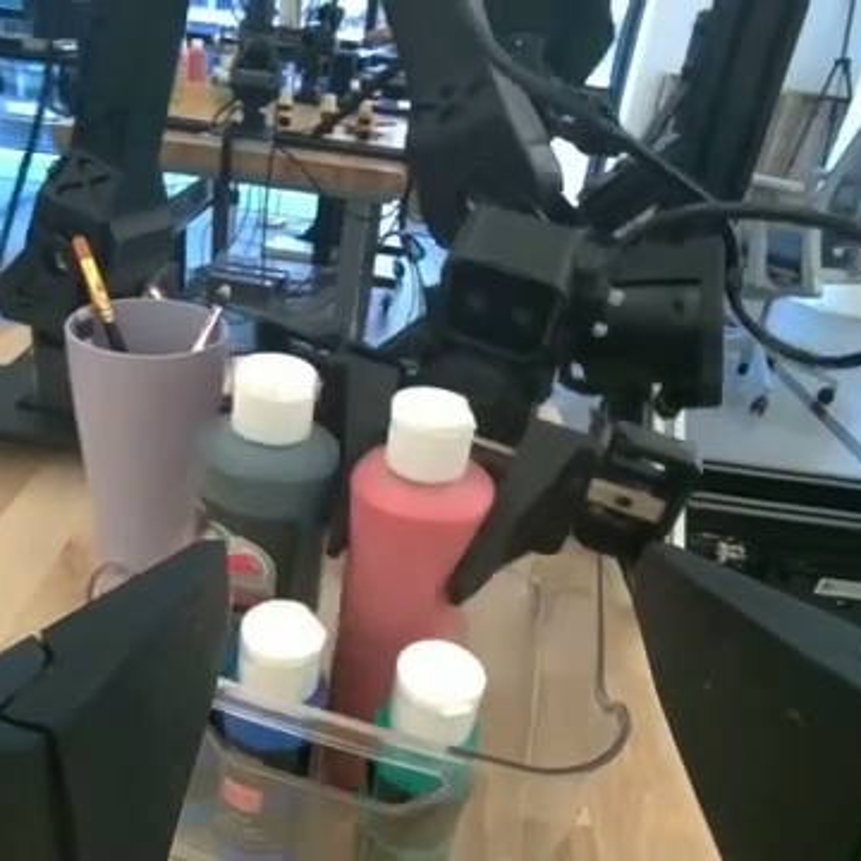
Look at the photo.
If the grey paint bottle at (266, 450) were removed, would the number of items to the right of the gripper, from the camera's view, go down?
No
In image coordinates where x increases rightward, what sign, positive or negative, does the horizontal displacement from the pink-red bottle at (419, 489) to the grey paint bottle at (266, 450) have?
Negative
